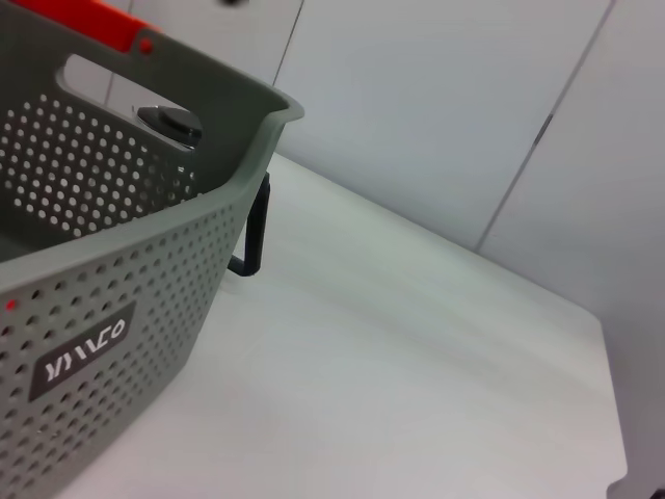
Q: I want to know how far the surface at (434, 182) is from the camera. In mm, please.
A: roughly 920 millimeters
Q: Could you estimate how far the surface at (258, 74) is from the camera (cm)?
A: roughly 97.1 centimeters
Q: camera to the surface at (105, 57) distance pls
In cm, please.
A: roughly 41.8 centimeters
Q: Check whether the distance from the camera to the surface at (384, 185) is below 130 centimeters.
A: yes
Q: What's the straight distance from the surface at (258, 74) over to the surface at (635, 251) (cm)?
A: roughly 59.3 centimeters
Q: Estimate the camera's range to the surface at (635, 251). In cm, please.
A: roughly 84.7 centimeters
